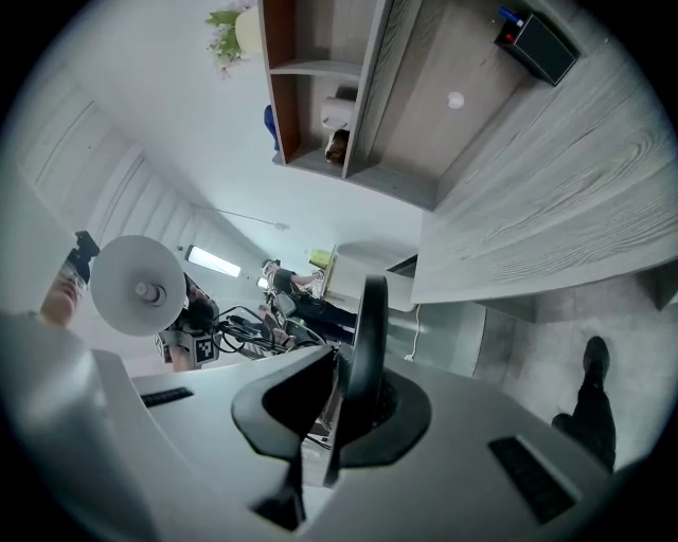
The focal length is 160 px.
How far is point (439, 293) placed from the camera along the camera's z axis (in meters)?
0.39

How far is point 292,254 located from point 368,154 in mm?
2110

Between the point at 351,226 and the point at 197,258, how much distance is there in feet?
5.74

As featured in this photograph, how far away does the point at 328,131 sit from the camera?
0.45 metres

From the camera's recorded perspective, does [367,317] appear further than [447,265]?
No

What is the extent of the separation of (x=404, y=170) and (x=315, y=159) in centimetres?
32.4

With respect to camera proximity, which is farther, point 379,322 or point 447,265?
point 447,265

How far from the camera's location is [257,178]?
33.28 inches

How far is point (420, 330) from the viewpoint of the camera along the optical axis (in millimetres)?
1088

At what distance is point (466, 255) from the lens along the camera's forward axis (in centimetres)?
31.9

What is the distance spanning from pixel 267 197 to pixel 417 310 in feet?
4.70

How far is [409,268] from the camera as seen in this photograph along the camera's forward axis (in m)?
1.53

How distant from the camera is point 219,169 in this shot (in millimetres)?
810

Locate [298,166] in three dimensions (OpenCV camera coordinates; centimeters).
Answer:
(-14.1, -35.6, 48.3)

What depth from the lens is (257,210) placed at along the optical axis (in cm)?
128.4

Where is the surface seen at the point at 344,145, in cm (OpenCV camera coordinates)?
(1.6, -37.4, 40.8)

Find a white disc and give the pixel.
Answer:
(137, 286)

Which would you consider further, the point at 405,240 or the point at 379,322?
the point at 405,240
